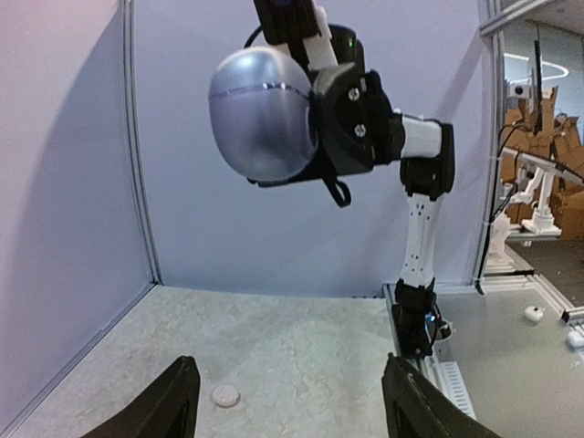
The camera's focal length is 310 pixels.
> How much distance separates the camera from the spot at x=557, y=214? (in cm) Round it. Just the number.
270
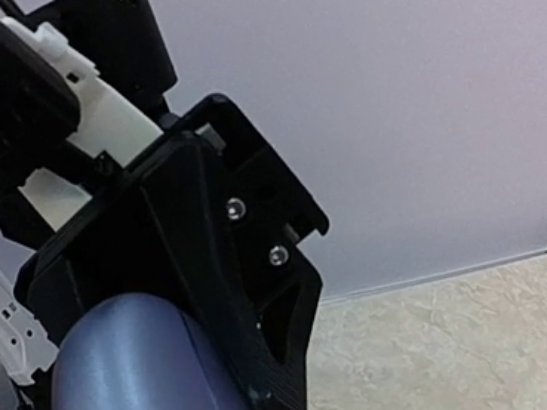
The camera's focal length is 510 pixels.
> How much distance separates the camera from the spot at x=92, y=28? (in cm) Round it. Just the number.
19
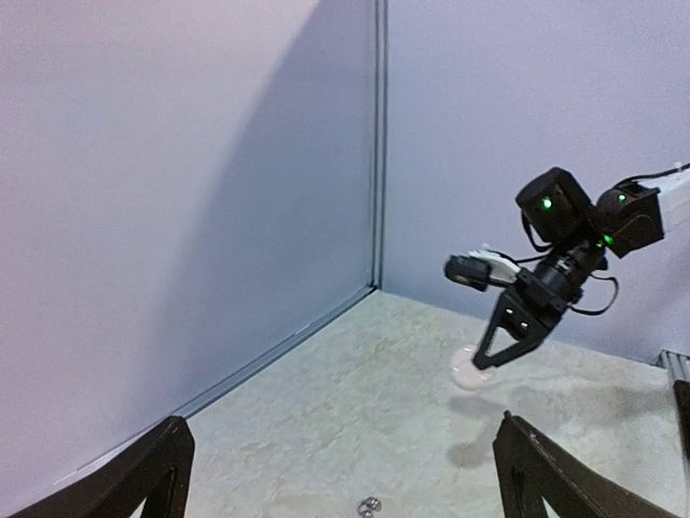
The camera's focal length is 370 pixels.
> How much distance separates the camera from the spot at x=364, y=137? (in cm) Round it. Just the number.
80
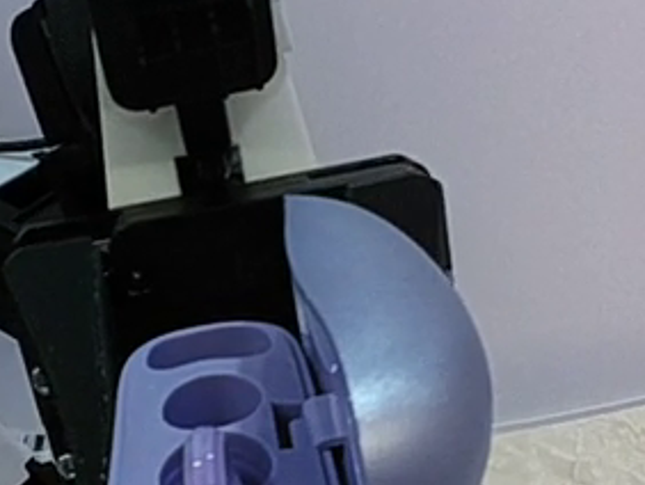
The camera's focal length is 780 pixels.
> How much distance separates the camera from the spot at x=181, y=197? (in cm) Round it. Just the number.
17
